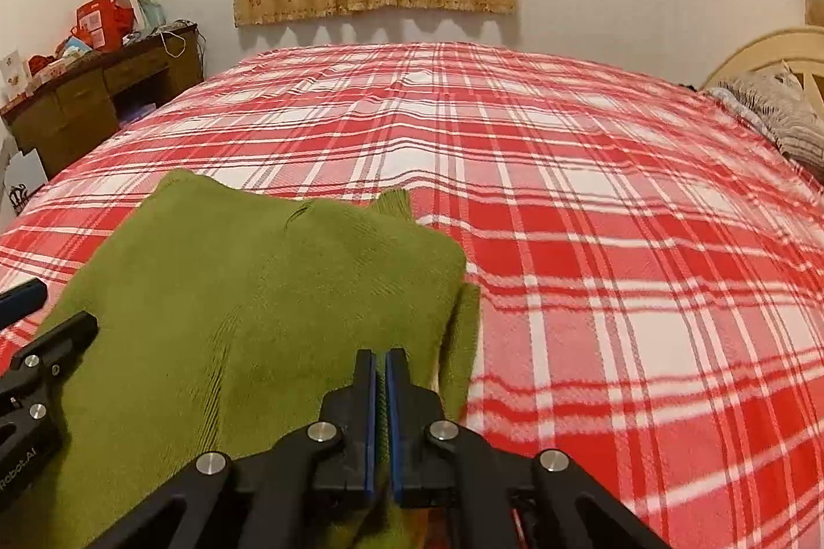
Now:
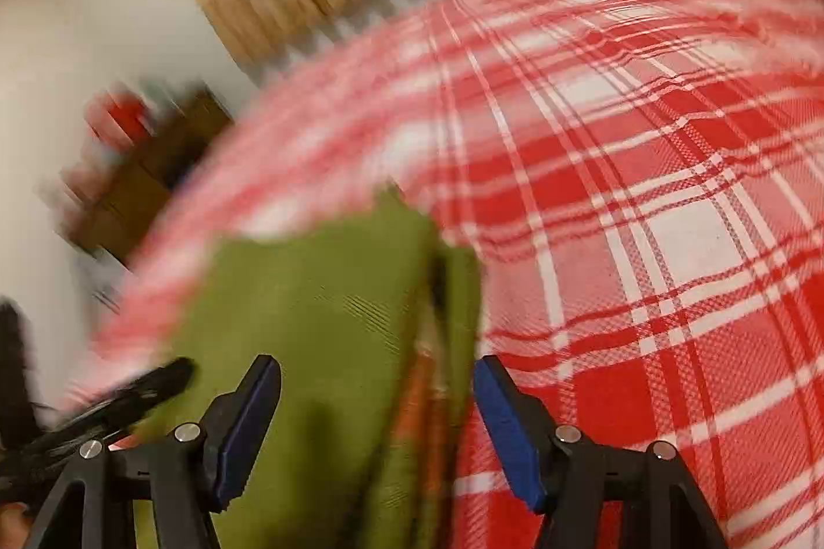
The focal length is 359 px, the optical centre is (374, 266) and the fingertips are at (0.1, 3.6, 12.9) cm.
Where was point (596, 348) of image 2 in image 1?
[577, 414]
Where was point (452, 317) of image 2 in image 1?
[454, 353]
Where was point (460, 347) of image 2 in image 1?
[458, 385]
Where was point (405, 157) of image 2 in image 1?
[405, 175]
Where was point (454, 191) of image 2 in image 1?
[453, 226]
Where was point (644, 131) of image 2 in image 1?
[636, 237]
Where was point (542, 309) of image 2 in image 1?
[528, 365]
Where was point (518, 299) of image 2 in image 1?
[507, 349]
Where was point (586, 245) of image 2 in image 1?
[575, 319]
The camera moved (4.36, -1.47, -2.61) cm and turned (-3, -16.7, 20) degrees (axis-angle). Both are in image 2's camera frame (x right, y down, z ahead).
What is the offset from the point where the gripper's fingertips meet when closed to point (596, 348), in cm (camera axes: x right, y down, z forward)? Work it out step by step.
Same point in image 1: (577, 414)
Lens distortion: too large to triangulate
Depth ≈ 12.1 cm
Right of the camera ≈ 8.9 cm
Down from the camera ≈ 3.3 cm
From the fingertips = (right, down, depth) − fingertips = (8.9, 3.3, 12.1) − (0.1, 3.6, 12.9) = (8.8, -0.3, -0.8) cm
Would closing now pinch that exact spot? no
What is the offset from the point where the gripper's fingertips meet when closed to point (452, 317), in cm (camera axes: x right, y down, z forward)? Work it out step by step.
Same point in image 1: (454, 353)
Lens distortion: small
With the camera's turn undone = (454, 353) rotated by (3, 16.7, -20) degrees = (598, 288)
Shift in x = 598 − 452 = 146 px
Pixels from centre = 598 − 374 = 224 px
Depth = (focal length × move right − pixels from centre × move ahead) / shift = (359 × 4.36 − 224 × (-2.61)) / 146 = (1565.24 − (-584.64)) / 146 = 2149.88 / 146 = 14.7 cm
Right of the camera = (x − centre x) × depth / focal length = (452 − 374) × 14.7 / 359 = 3.2 cm
Down from the camera = (y − centre y) × depth / focal length = (317 − 266) × 14.7 / 359 = 2.1 cm
From the fingertips = (right, down, depth) − fingertips = (3.2, 2.1, 14.7) − (0.1, 3.6, 12.9) = (3.1, -1.5, 1.8) cm
Would closing now pinch that exact spot? no
